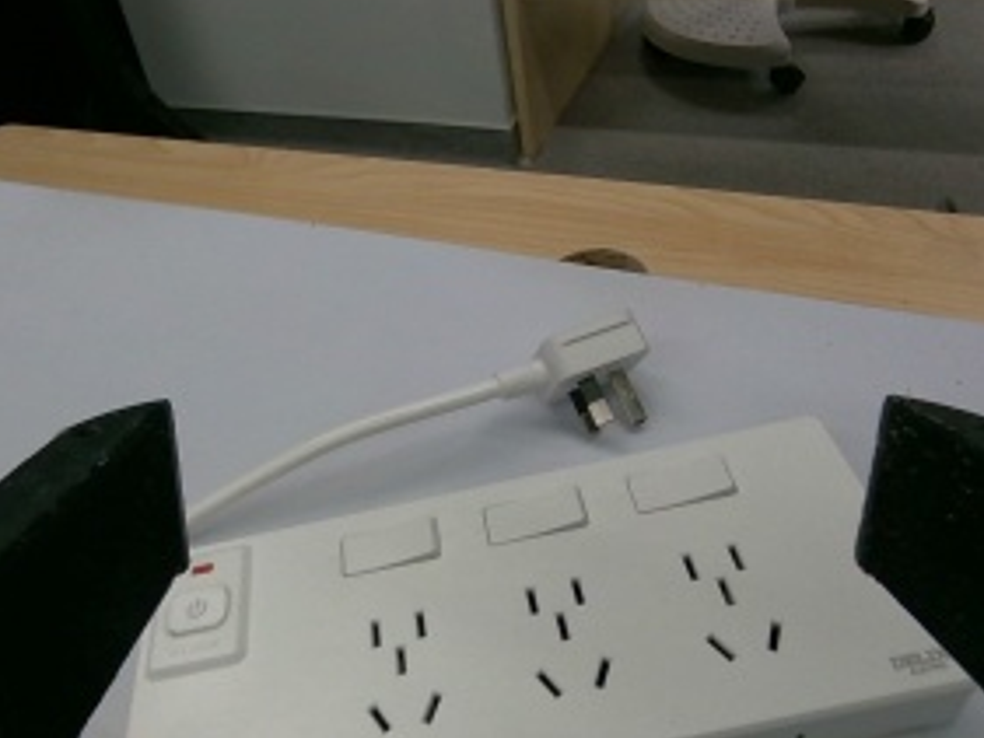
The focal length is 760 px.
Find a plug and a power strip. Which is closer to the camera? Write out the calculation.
Plug: pixel (586, 355), depth ~ 25.7 cm
Power strip: pixel (607, 627), depth ~ 19.8 cm
Depths: 19.8 < 25.7
Answer: power strip
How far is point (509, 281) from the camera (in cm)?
34.2
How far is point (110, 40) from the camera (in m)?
1.37
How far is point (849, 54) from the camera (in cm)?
164.5
